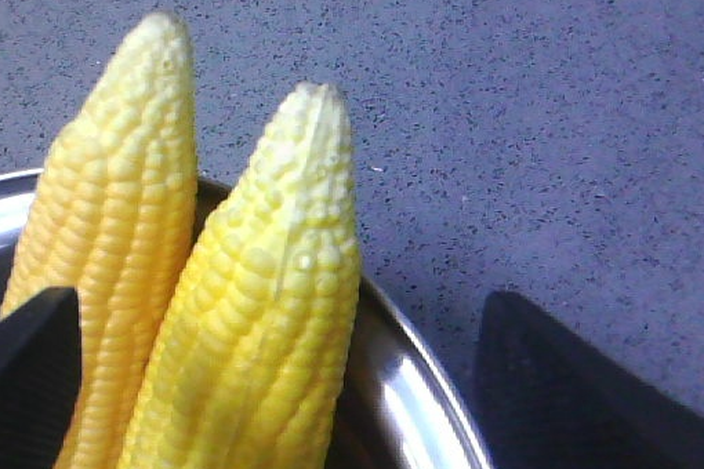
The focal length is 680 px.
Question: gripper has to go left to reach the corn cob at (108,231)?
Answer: yes

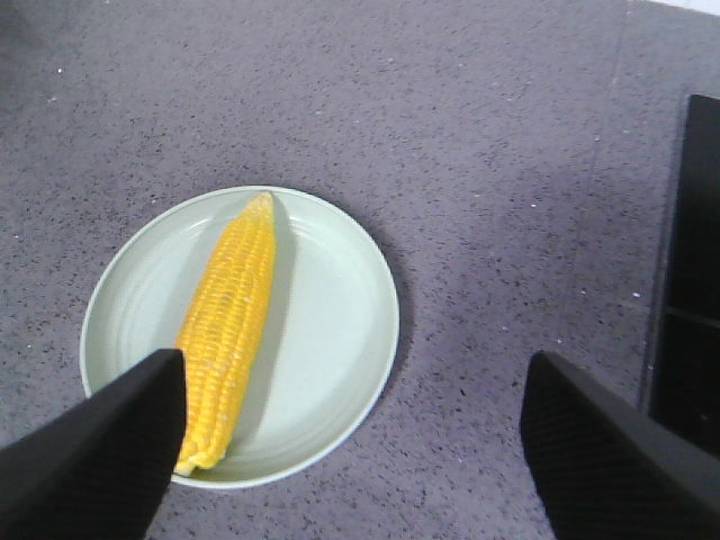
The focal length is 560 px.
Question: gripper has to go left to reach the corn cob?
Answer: yes

